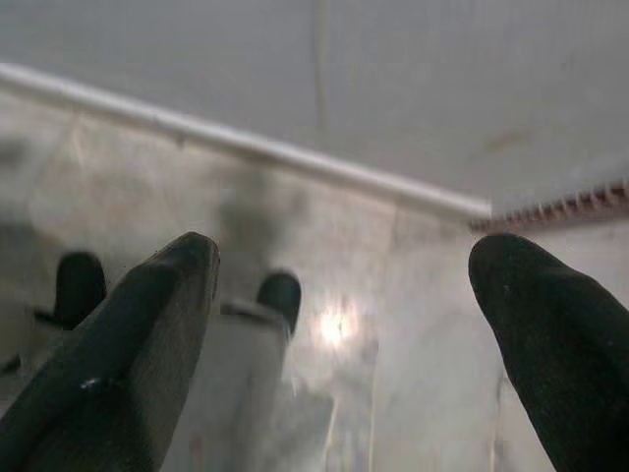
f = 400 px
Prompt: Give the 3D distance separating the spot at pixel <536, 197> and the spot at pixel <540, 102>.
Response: about 19.9 centimeters

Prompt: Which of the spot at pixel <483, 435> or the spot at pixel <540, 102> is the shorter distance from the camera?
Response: the spot at pixel <540, 102>

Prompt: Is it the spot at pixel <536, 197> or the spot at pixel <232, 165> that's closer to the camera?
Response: the spot at pixel <536, 197>

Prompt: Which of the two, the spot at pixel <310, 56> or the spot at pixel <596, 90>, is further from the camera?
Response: the spot at pixel <310, 56>

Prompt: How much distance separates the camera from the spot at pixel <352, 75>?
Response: about 32.0 centimeters

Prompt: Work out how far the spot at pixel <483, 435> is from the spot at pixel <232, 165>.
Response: about 56.2 centimeters

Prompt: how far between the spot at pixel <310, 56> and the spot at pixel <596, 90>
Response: about 19.7 centimeters

